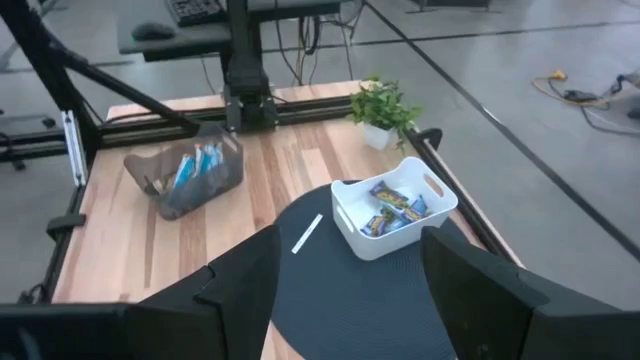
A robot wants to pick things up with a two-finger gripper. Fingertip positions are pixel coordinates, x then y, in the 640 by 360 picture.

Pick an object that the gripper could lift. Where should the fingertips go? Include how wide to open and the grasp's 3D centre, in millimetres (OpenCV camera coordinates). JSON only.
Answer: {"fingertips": [[347, 250], [361, 220]], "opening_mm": 67, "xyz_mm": [56, 86, 538]}

